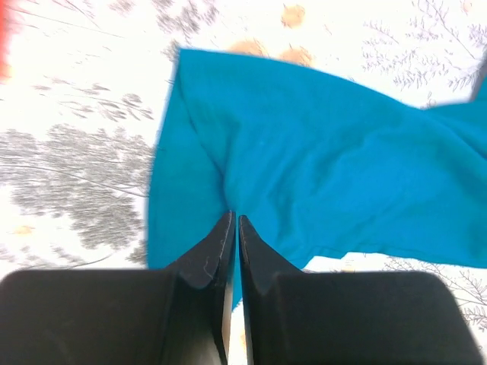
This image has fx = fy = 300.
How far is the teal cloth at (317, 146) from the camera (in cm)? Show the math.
Real span ≈ 15.1 cm
Edges: (317, 71), (317, 255)
Span in pixels = 255 − 71 = 184 px
Distance = focal length × real span ÷ span in pixels = 300 × 15.1 ÷ 184 = 24.6 cm
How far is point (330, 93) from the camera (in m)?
0.235
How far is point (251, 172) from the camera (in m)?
0.236
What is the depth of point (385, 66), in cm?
24.5
